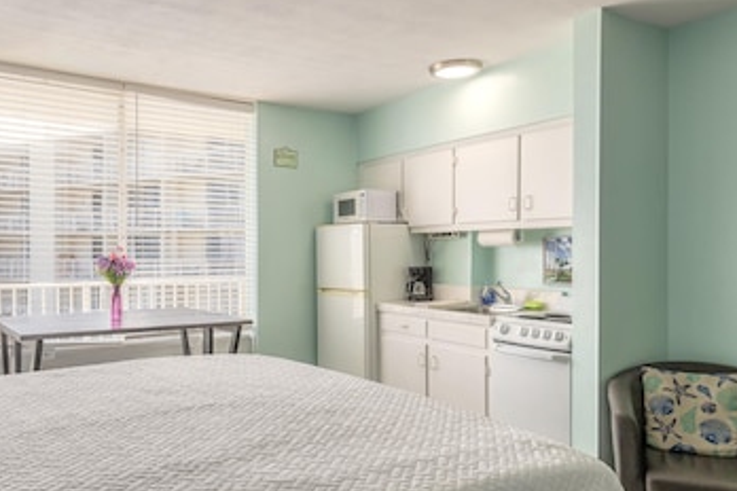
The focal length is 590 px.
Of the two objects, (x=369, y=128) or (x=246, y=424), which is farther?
(x=369, y=128)

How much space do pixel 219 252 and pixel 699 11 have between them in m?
3.45

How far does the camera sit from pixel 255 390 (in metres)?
1.82

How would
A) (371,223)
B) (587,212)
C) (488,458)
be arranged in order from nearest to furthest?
1. (488,458)
2. (587,212)
3. (371,223)

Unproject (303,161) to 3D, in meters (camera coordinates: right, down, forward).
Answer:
(-0.59, -0.72, 5.07)

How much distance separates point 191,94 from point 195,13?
1.63 metres

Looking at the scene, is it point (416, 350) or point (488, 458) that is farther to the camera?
point (416, 350)

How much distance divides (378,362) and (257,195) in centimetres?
165

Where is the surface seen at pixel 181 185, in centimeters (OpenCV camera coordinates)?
(-150, -48, 450)

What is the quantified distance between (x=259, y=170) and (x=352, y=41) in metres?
1.62

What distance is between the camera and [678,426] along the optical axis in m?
3.07

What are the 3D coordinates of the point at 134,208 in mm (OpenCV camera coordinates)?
(-1773, -279, 4236)

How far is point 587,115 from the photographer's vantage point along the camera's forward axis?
3318 millimetres

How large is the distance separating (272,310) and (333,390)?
306cm

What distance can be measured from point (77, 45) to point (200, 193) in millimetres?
1552

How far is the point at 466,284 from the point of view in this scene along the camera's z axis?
4615 mm

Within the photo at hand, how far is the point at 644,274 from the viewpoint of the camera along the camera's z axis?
3445 mm

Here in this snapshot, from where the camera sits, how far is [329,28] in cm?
328

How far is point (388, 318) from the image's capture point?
4595 mm

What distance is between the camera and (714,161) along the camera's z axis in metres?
3.39

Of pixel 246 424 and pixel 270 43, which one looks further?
pixel 270 43

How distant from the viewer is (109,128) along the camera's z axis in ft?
13.5

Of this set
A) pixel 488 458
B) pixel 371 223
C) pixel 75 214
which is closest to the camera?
pixel 488 458
